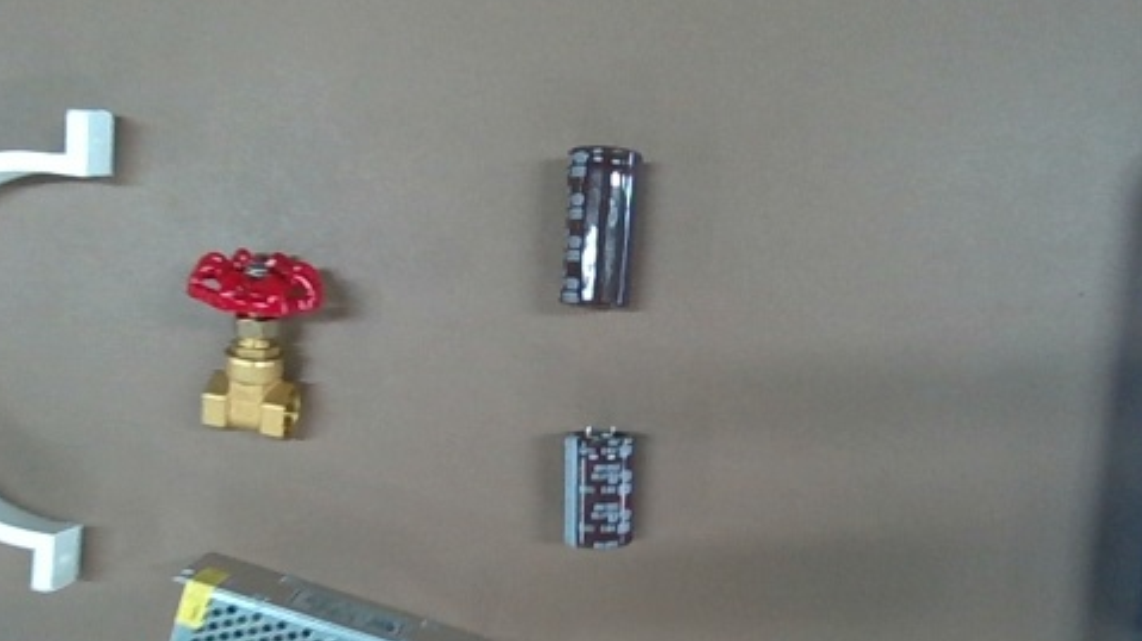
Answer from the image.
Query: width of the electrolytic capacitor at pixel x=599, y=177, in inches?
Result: Maybe 1.0 in.
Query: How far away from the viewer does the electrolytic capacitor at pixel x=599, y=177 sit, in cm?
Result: Looks like 35.8 cm.
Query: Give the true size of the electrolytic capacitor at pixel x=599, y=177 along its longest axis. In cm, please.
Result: 6.0 cm.
